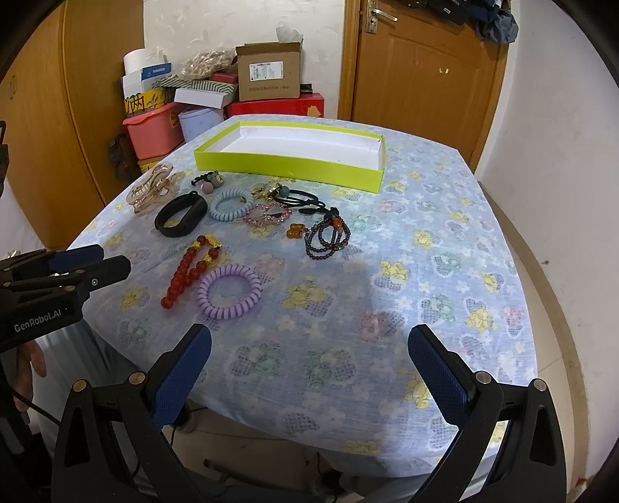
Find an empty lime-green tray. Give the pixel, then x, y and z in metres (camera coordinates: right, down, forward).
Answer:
(286, 164), at (-0.028, -0.123, 0.292)

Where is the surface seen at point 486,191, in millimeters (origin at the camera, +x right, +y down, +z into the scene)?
(1126, -430, 1151)

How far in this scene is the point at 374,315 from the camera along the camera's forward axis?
0.176 metres

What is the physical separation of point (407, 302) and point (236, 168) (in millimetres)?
280

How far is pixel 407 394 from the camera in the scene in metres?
0.134

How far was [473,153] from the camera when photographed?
107.4 cm

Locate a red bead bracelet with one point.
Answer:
(189, 271)

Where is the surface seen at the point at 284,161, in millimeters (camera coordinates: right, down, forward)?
(-31, -127, 290)

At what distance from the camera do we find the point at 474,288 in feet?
0.634

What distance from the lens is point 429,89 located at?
2.701 feet

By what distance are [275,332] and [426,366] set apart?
111 millimetres

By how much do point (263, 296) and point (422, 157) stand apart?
1.298ft

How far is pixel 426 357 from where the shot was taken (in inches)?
3.24

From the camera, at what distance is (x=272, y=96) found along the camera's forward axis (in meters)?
0.784

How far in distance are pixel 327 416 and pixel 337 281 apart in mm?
109

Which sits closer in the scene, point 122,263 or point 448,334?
point 122,263

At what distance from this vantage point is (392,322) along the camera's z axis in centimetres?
17.3

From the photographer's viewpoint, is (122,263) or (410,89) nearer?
(122,263)

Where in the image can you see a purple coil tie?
(229,291)

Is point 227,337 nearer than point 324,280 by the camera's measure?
Yes
